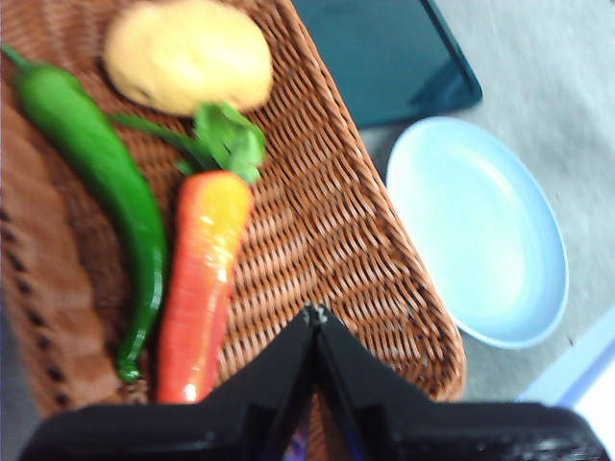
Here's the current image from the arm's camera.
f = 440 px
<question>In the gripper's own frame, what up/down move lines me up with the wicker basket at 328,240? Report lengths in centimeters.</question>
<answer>down: 3.3 cm</answer>
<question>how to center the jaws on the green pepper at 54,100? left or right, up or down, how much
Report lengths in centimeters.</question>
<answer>left: 12.7 cm, then up: 5.7 cm</answer>
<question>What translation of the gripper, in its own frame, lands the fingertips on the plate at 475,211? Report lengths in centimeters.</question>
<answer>right: 14.8 cm, then down: 5.3 cm, then forward: 26.9 cm</answer>
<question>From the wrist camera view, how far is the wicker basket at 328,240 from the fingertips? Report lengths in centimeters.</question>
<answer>15.0 cm</answer>
